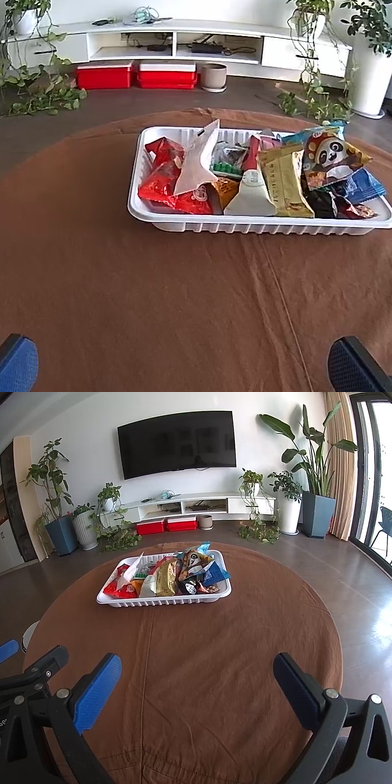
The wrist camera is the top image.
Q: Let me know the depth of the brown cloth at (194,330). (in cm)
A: The range from the camera to the brown cloth at (194,330) is 24.5 centimeters.
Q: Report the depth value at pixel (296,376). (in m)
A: Looking through the camera, pixel (296,376) is about 0.216 meters away.
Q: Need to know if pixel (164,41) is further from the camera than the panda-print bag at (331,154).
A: Yep
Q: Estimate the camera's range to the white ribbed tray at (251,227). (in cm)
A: The depth of the white ribbed tray at (251,227) is 32.6 centimeters.
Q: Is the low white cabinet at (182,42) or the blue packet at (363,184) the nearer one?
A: Depth-wise, of the low white cabinet at (182,42) and the blue packet at (363,184), the nearer is the blue packet.
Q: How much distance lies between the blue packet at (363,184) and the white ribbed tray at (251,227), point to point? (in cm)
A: The distance of the blue packet at (363,184) from the white ribbed tray at (251,227) is about 14.6 centimeters.
